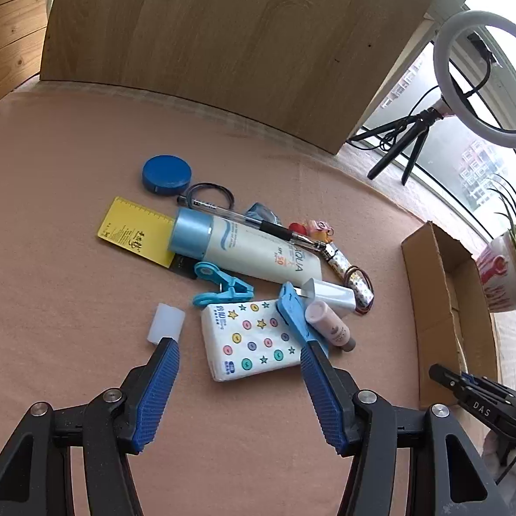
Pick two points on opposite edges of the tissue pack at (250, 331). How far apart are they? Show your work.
Actual size ≈ 5.1 cm
Opposite edges: (245, 303), (258, 373)
Size in the image = √((258 − 245)² + (373 − 303)²) = 71 px
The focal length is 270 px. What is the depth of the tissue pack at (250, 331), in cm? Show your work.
Depth = focal length × actual size ÷ size in the image = 270 × 5.1 ÷ 71 = 19.4 cm
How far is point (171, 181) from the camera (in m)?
0.237
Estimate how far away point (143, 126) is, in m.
0.279
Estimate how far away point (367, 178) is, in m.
0.420
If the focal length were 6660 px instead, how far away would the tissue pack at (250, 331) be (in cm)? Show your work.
Depth = focal length × actual size ÷ size in the image = 6660 × 5.1 ÷ 71 = 478.4 cm
